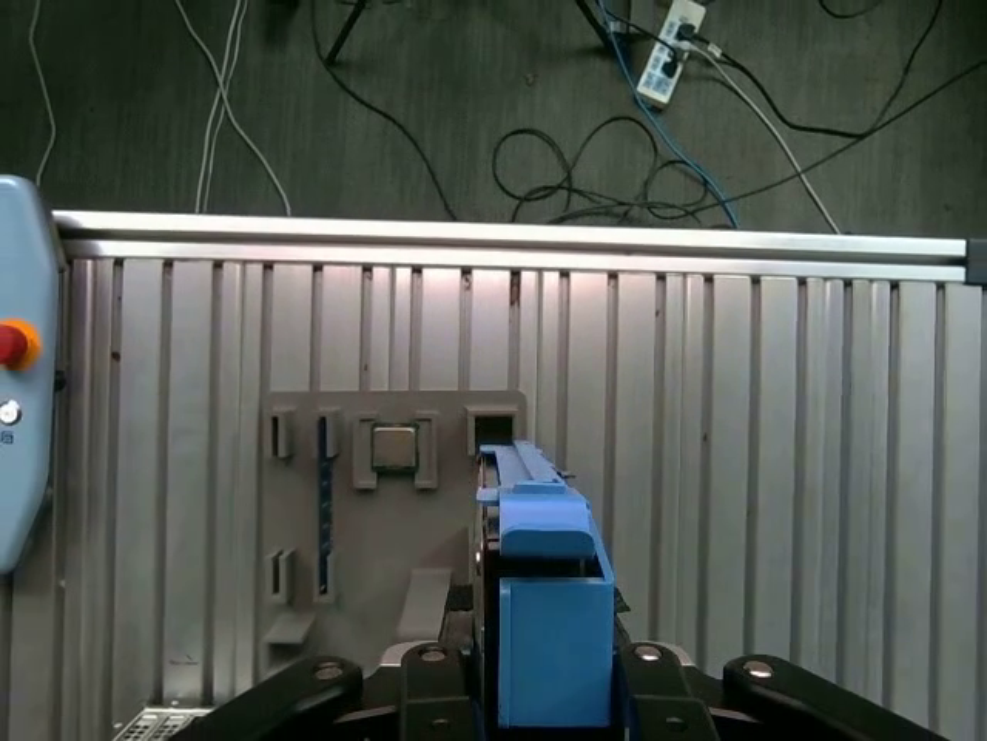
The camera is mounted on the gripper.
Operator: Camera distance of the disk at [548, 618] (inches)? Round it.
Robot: Roughly 4 in from the viewpoint.
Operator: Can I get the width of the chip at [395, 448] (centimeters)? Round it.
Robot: Looks like 3 cm.
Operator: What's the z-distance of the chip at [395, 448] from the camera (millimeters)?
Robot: The camera is 474 mm from the chip at [395, 448].
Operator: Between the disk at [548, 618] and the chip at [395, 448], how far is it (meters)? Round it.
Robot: approx 0.37 m
